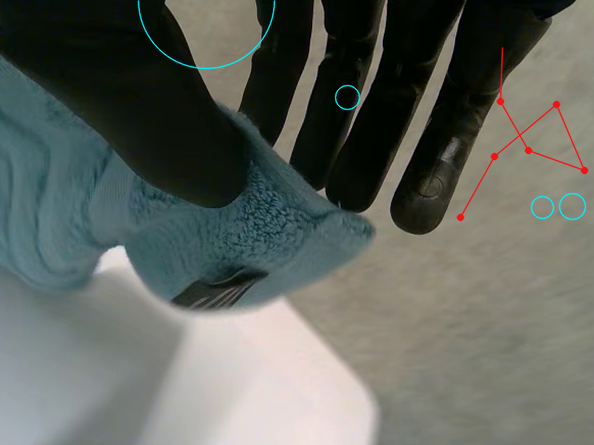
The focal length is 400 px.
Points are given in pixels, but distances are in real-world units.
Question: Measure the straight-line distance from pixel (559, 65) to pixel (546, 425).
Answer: Approximately 599 millimeters

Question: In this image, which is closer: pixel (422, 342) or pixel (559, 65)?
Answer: Pixel (559, 65)

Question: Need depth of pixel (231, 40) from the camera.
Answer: Approximately 733 millimeters

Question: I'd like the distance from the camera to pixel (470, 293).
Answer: Approximately 698 millimeters

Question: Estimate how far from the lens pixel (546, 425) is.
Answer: Approximately 702 millimeters

